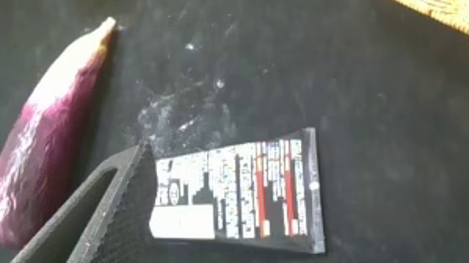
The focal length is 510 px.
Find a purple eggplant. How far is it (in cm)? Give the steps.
Position in the image: (29, 187)
Endpoints: (13, 248), (68, 47)
Span in pixels = sqrt((68 - 13)^2 + (248 - 47)^2) = 208 px
True span ≈ 14.5 cm
Depth = focal length * true span / span in pixels = 510 * 14.5 / 208 = 35.6 cm
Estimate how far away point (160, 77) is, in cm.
35.8
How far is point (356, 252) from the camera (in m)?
0.294
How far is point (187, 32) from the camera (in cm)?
35.8
